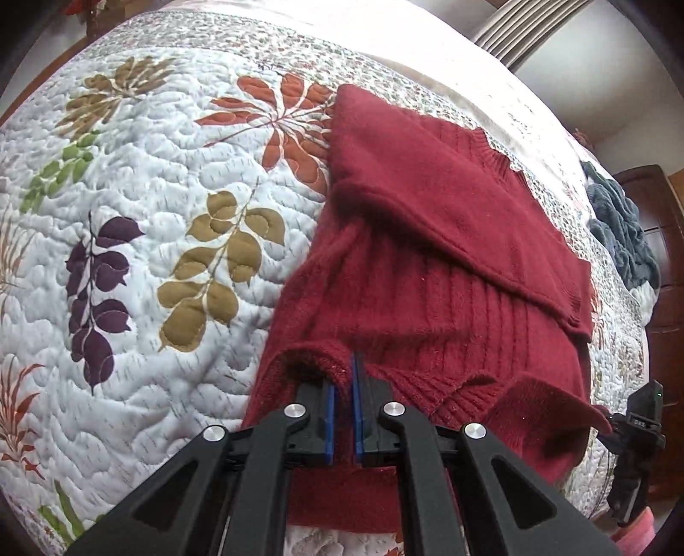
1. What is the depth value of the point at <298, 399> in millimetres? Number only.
84
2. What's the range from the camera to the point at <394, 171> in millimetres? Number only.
189
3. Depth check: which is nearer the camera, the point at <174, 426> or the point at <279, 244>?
point at <174, 426>
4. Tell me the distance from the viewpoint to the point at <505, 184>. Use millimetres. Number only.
300
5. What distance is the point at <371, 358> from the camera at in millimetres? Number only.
145
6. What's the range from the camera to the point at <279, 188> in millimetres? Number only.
161
